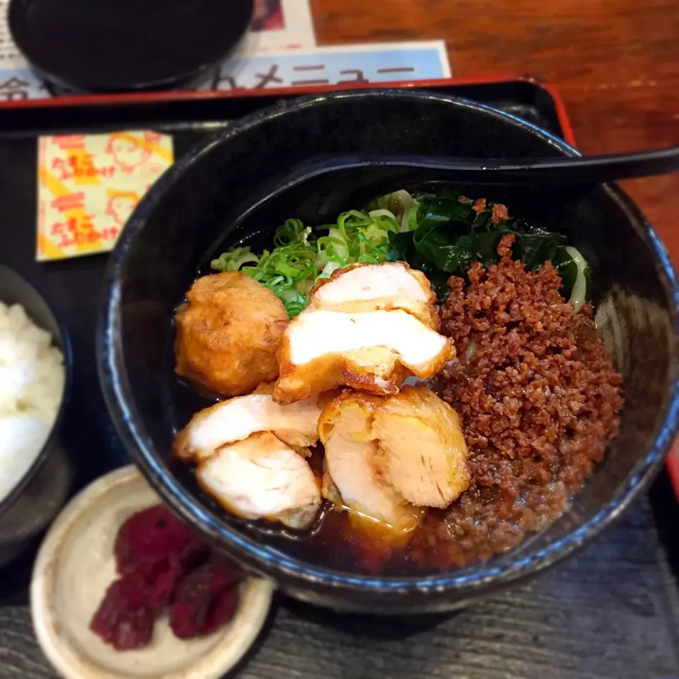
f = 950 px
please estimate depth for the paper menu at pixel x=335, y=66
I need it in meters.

0.496 meters

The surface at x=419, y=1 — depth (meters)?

0.517 meters

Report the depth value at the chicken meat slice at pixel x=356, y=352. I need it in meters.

0.315 meters

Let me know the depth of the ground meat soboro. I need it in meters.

0.321 meters

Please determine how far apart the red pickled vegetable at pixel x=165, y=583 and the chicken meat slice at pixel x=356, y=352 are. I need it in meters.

0.120 meters

